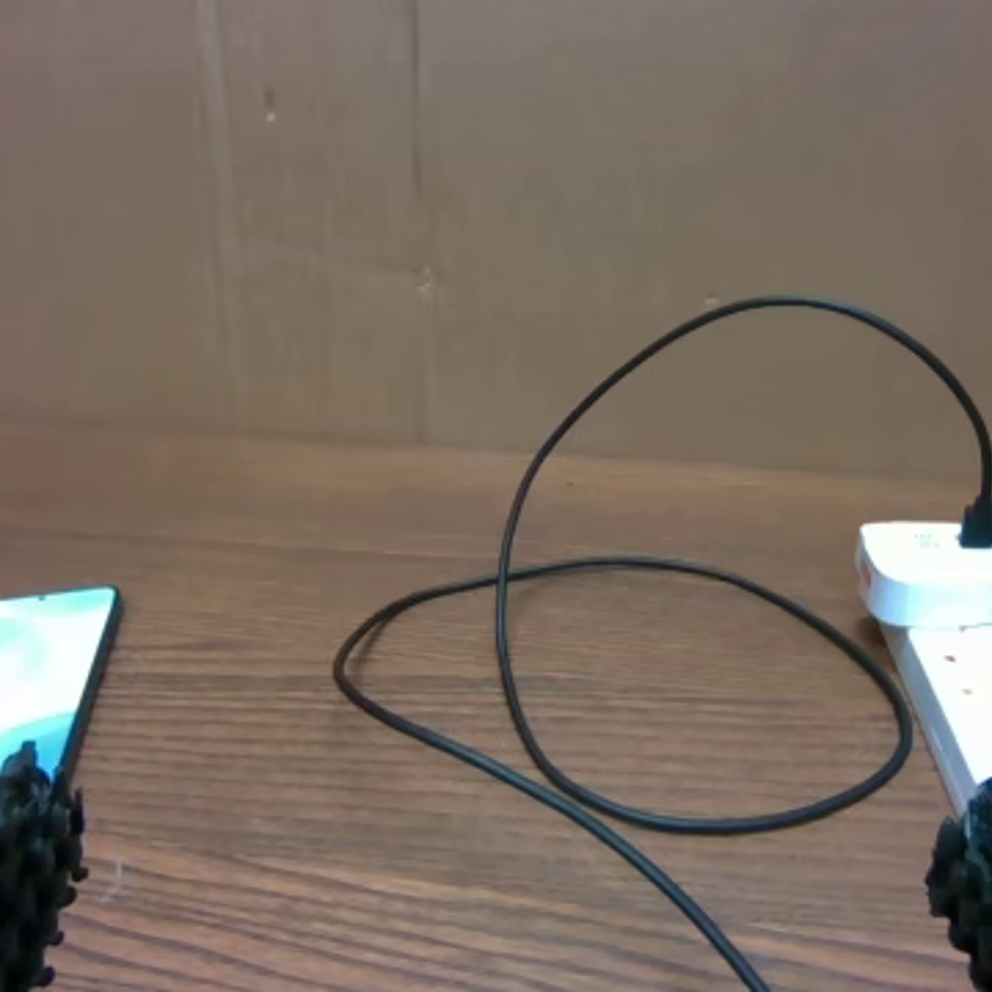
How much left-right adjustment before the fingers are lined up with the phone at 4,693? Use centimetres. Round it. Just about 23 centimetres to the left.
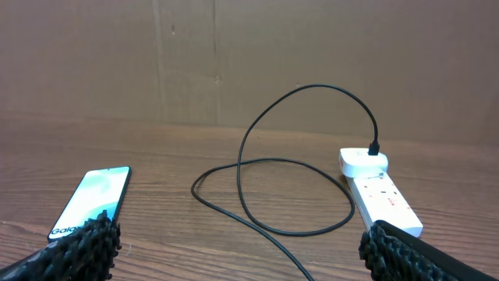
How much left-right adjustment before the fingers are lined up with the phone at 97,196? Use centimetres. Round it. Just about 23 centimetres to the left.
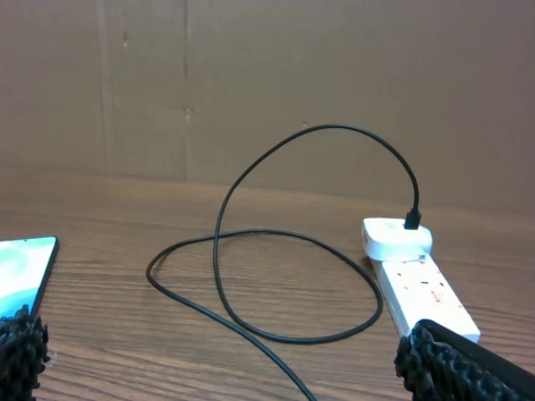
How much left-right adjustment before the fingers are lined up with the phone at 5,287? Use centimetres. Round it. Just about 23 centimetres to the left.
